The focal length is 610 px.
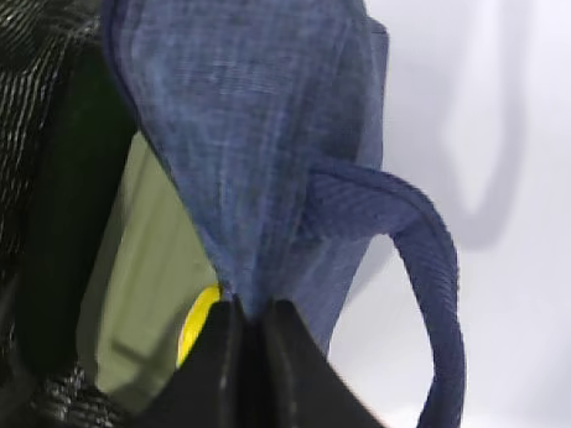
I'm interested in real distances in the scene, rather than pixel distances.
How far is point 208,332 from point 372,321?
0.23 meters

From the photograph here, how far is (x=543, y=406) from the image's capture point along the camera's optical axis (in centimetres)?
29.7

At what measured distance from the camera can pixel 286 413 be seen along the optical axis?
79 mm

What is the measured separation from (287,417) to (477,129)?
26.5 centimetres

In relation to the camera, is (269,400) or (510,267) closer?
(269,400)

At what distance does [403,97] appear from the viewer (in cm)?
32.4

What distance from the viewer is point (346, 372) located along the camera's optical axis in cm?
31.8

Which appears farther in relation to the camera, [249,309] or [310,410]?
[249,309]

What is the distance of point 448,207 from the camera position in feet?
1.03

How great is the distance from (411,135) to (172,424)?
267mm

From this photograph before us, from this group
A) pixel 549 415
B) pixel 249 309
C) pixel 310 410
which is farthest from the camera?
pixel 549 415

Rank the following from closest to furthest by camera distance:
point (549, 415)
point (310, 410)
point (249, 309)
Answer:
point (310, 410) → point (249, 309) → point (549, 415)

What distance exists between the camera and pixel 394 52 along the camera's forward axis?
1.074ft

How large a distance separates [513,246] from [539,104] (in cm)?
7.2

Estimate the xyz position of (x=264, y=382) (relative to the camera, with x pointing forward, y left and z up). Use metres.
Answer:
(0.098, 0.003, -0.027)

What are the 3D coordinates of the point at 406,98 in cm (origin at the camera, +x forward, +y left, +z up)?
(32.4, -6.4, 6.1)

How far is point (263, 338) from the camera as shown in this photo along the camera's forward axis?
0.10 m

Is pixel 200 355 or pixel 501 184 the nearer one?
pixel 200 355

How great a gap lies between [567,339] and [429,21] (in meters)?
0.17

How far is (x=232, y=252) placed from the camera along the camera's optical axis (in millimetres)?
111

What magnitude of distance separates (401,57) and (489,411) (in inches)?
7.25

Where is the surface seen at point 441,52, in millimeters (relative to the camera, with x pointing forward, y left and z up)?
(322, -81, 84)

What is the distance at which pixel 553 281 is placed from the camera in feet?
0.99
